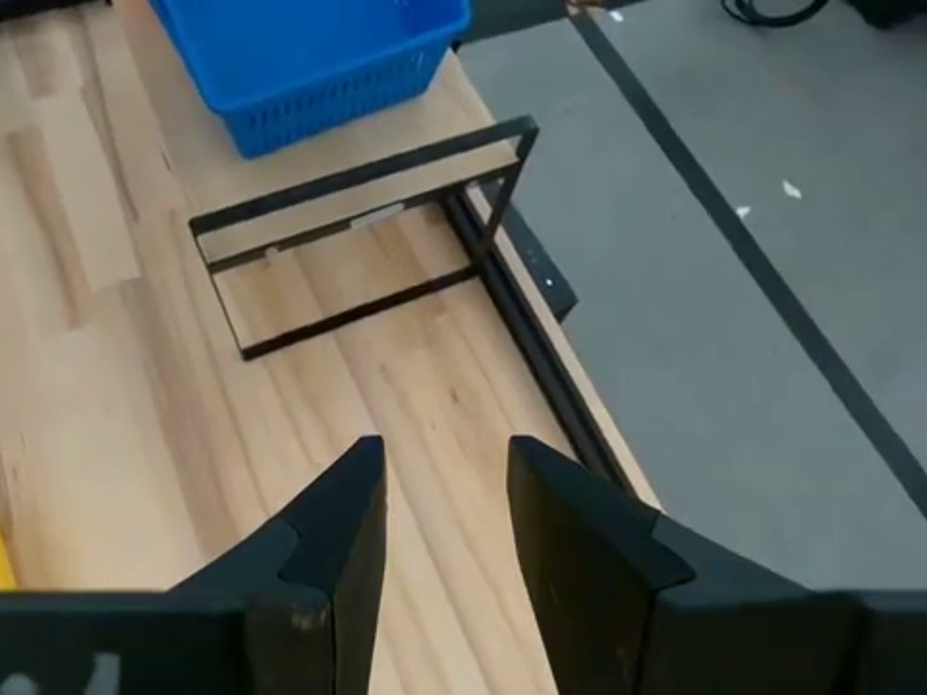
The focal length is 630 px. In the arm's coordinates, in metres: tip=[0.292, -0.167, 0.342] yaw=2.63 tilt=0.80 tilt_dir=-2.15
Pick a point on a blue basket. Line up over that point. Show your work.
Blue basket: pixel (298, 47)
Spot straight below the gripper: (372, 596)
Error right in the image ≈ -0.060 m
Error up in the image ≈ 0.305 m
Image right, in the arm's axes = (cos(yaw), sin(yaw)) = (cos(2.63), sin(2.63)) = (-0.872, 0.490)
Image up, in the arm's axes = (-sin(yaw), cos(yaw)) = (-0.490, -0.872)
Move = error right × image right + error up × image up = -0.060 × (-0.872, 0.490) + 0.305 × (-0.490, -0.872) = (-0.097, -0.295) m
Goal = tip + move = (0.292, -0.167) + (-0.097, -0.295) = (0.195, -0.462) m
Distance to move = √((-0.097)² + (-0.295)²) = 0.311 m
Lined up before the move (within 0.02 m)? 0.311 ≥ 0.02, so no
